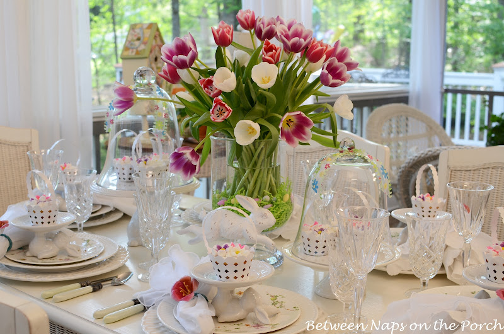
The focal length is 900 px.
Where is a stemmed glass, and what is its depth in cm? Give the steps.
Position in the image: (361, 245)
Opposite edges: (357, 324), (362, 206)
Span in the image = sqrt((362 - 357)^2 + (324 - 206)^2) = 118 px
True span ≈ 21.3 cm
Distance from the camera = focal length * true span / span in the image = 900 * 21.3 / 118 = 162.5 cm
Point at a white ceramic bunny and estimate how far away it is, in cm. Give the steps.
Position in the image: (235, 224)
Opposite edges: (177, 231), (275, 220)
Span in the image = sqrt((275 - 177)^2 + (231 - 220)^2) = 99 px
True span ≈ 21.3 cm
Distance from the camera = focal length * true span / span in the image = 900 * 21.3 / 99 = 193.6 cm
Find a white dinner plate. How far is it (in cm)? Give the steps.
Position in the image: (62, 256)
Opposite edges: (6, 257), (103, 248)
Span in the image = sqrt((103 - 6)^2 + (257 - 248)^2) = 97 px
True span ≈ 21.7 cm
Distance from the camera = focal length * true span / span in the image = 900 * 21.7 / 97 = 201.3 cm
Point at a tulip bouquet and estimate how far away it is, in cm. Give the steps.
Position in the image: (254, 98)
Opposite edges: (171, 162), (339, 41)
Span in the image = sqrt((339 - 171)^2 + (162 - 41)^2) = 207 px
True span ≈ 46.0 cm
Distance from the camera = focal length * true span / span in the image = 900 * 46.0 / 207 = 200.0 cm
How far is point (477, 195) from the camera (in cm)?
184.4
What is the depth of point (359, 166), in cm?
199.7
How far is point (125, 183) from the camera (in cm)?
233.1
